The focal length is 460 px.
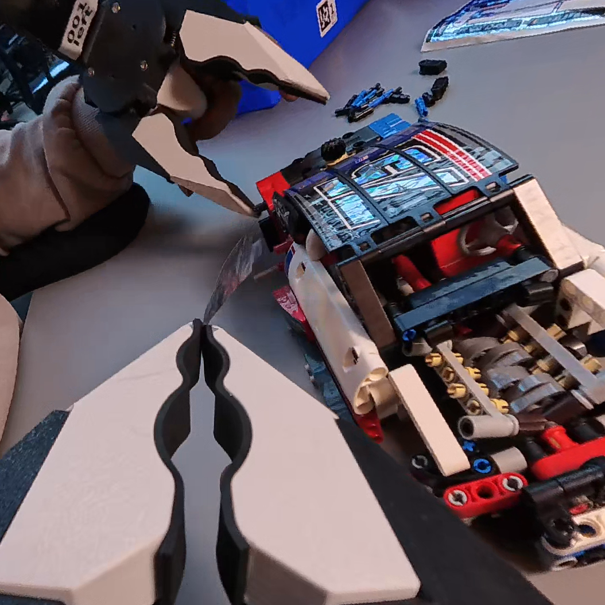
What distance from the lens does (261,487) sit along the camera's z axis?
0.247 ft

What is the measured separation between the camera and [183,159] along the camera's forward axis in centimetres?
30.5

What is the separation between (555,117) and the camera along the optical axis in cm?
33.9

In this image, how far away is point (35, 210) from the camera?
1.335 feet

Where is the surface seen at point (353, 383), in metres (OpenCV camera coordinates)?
(0.017, 0.033, 0.182)

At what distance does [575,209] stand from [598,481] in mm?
170

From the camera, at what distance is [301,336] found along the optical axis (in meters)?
0.261

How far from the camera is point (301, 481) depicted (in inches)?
3.07

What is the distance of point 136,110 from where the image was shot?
31.7 cm

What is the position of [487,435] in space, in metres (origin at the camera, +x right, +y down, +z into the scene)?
(0.055, 0.043, 0.155)

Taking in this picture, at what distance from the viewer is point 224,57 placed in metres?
0.297

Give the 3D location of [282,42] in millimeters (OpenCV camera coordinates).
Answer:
(-30, -249, 506)

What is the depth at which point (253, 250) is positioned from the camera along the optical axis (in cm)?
33.1
